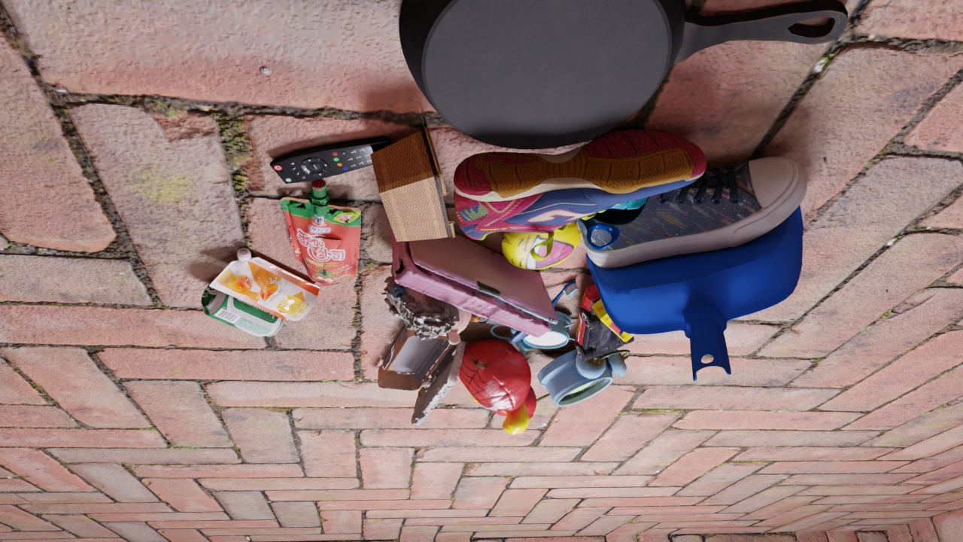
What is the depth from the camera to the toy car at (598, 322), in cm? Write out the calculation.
Edge pixels: (585, 286), (627, 343)
Real size across the line of sight ≈ 9.7 cm
Size in pixels = sqrt((627 - 585)^2 + (343 - 286)^2) = 71 px
Focal length ≈ 690 px
Depth = focal length * real size / size in pixels = 690 * 9.7 / 71 = 94.3 cm
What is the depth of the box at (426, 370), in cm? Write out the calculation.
Edge pixels: (461, 341), (411, 422)
Real size across the line of sight ≈ 14.7 cm
Size in pixels = sqrt((461 - 411)^2 + (422 - 341)^2) = 95 px
Depth = focal length * real size / size in pixels = 690 * 14.7 / 95 = 106.8 cm
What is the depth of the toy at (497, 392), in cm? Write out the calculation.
Edge pixels: (465, 345), (533, 414)
Real size across the line of sight ≈ 15.2 cm
Size in pixels = sqrt((533 - 465)^2 + (414 - 345)^2) = 97 px
Depth = focal length * real size / size in pixels = 690 * 15.2 / 97 = 108.1 cm
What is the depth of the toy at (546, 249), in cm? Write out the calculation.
Edge pixels: (501, 250), (581, 238)
Real size across the line of sight ≈ 9.2 cm
Size in pixels = sqrt((581 - 501)^2 + (250 - 238)^2) = 81 px
Depth = focal length * real size / size in pixels = 690 * 9.2 / 81 = 78.4 cm
